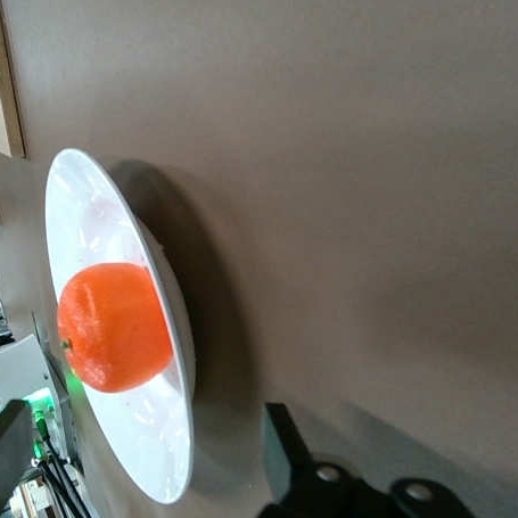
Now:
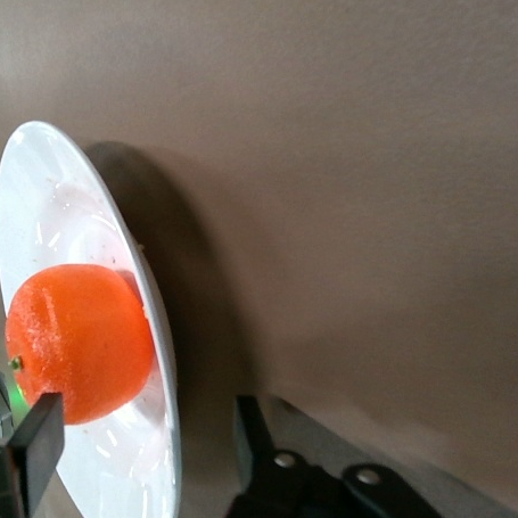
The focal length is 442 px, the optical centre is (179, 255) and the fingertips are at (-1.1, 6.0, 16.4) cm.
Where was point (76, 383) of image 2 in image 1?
[112, 357]
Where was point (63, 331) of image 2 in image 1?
[100, 317]
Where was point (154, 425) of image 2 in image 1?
[180, 394]
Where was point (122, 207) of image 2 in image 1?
[144, 216]
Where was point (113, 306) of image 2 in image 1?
[139, 297]
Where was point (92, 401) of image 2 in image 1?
[126, 372]
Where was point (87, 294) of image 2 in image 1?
[118, 287]
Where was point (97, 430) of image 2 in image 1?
[135, 399]
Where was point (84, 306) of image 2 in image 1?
[117, 297]
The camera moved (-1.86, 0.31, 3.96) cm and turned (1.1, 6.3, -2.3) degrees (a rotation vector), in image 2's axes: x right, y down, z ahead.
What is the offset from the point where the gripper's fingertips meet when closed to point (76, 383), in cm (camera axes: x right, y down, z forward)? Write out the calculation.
Match in image 1: (112, 357)
Lens distortion: small
With the camera's turn undone = (112, 357) rotated by (-1.1, -6.3, 2.3) degrees = (56, 365)
Disparity in x = 56 - 76 = -20 px
Pixels from centre = 56 - 179 = -123 px
Depth = (focal length × move right - pixels from centre × move ahead) / disparity = (442 × (-1.86) - (-123) × 3.96) / (-20) = (-822.12 - (-487.08)) / (-20) = -335.04 / (-20) = 16.8 cm
Right of the camera = (x - centre x) × depth / focal length = (76 - 179) × 16.8 / 442 = -3.9 cm
Down from the camera = (y - centre y) × depth / focal length = (383 - 255) × 16.8 / 442 = 4.9 cm
Offset = (right, down, depth) - fingertips = (-3.9, 4.9, 16.8) - (-1.1, 6.0, 16.4) = (-2.8, -1.1, 0.4) cm
Between the fingers? maybe
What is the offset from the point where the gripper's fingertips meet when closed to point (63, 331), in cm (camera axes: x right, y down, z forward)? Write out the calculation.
Match in image 1: (100, 317)
Lens distortion: small
With the camera's turn undone = (100, 317) rotated by (-1.1, -6.3, 2.3) degrees = (46, 323)
Disparity in x = 46 - 63 = -17 px
Pixels from centre = 46 - 179 = -133 px
Depth = (focal length × move right - pixels from centre × move ahead) / disparity = (442 × (-1.86) - (-133) × 3.96) / (-17) = (-822.12 - (-526.68)) / (-17) = -295.44 / (-17) = 17.4 cm
Right of the camera = (x - centre x) × depth / focal length = (63 - 179) × 17.4 / 442 = -4.6 cm
Down from the camera = (y - centre y) × depth / focal length = (331 - 255) × 17.4 / 442 = 3.0 cm
Offset = (right, down, depth) - fingertips = (-4.6, 3.0, 17.4) - (-1.1, 6.0, 16.4) = (-3.5, -3.0, 1.0) cm
Between the fingers? no
